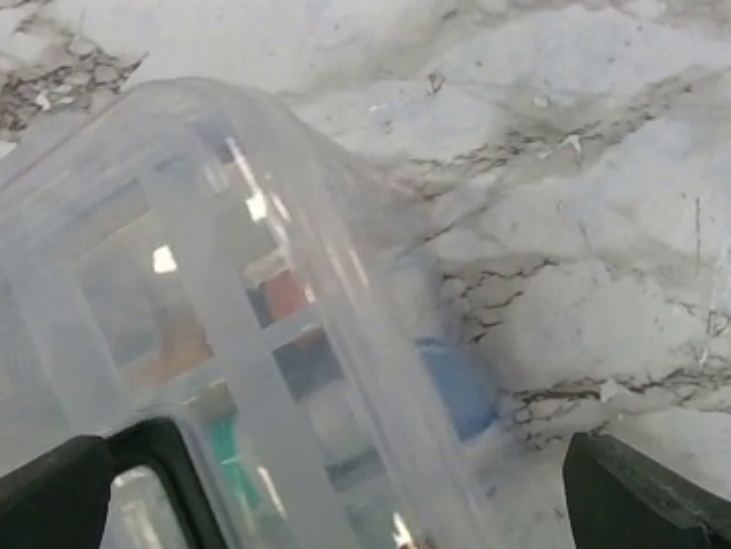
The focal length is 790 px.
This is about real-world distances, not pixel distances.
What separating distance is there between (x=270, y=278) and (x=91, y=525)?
0.073 metres

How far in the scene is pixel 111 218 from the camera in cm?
20.1

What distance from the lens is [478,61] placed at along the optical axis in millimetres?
304

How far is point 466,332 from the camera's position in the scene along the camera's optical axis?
11.92 inches

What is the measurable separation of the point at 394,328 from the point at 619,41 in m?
0.166

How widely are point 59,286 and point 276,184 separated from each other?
6.4 cm

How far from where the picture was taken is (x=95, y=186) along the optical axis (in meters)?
0.203

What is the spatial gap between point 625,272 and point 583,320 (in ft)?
0.074

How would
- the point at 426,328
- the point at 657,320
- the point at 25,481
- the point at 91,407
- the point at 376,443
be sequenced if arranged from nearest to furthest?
the point at 25,481 < the point at 376,443 < the point at 91,407 < the point at 657,320 < the point at 426,328

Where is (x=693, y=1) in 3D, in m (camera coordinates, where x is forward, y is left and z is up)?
(0.280, -0.114, 0.094)

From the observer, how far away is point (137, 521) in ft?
0.647

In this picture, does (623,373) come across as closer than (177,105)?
No

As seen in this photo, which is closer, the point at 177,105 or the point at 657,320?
the point at 177,105

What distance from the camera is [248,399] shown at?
0.189 metres

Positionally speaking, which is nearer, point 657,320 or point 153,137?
point 153,137

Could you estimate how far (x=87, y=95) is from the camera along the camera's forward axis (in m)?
0.362

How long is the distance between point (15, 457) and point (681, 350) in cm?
21.8

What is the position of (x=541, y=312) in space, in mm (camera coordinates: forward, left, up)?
(294, -65, -14)

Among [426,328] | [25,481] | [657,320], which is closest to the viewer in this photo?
[25,481]

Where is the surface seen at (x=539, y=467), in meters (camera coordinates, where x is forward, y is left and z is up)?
(0.292, -0.065, -0.073)

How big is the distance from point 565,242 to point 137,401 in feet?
0.548

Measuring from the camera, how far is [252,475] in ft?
0.616

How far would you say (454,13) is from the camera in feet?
1.011
